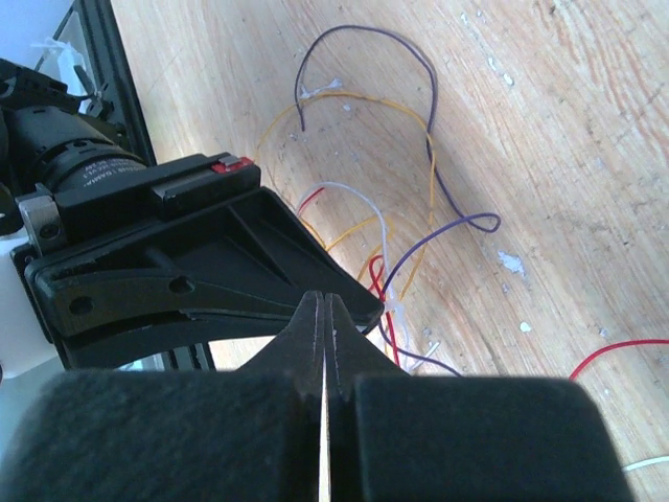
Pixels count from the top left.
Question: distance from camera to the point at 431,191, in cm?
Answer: That's 25.4 centimeters.

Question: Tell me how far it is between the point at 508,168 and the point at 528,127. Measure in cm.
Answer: That's roughly 2.5 centimeters.

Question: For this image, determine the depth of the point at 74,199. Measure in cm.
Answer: Estimated at 14.3 centimeters.

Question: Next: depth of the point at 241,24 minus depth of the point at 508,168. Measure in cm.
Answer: Roughly 14.6 centimeters.

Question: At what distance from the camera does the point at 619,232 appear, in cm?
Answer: It's about 19.8 centimeters away.

